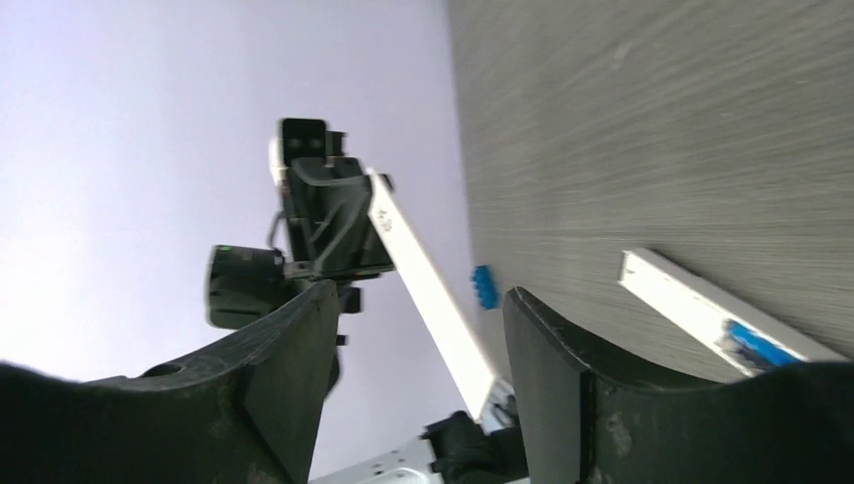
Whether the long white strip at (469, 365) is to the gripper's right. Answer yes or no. Yes
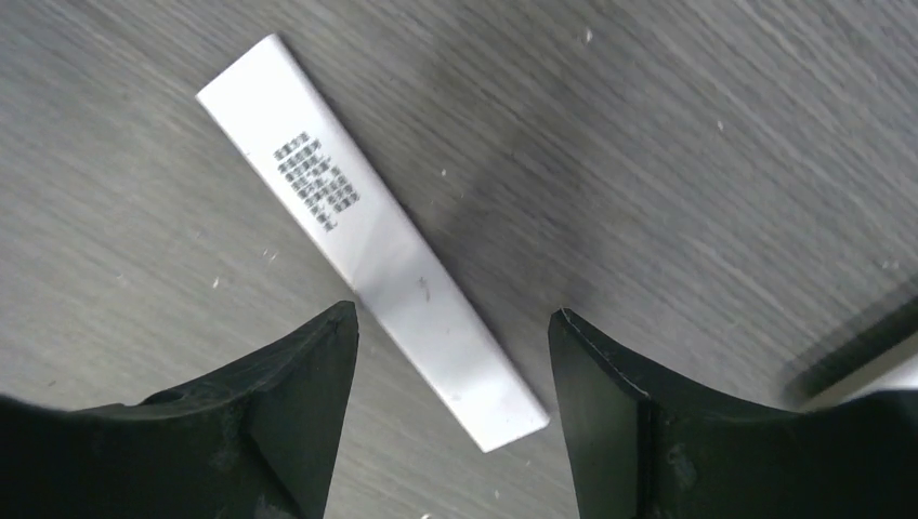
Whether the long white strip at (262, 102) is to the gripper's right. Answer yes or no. No
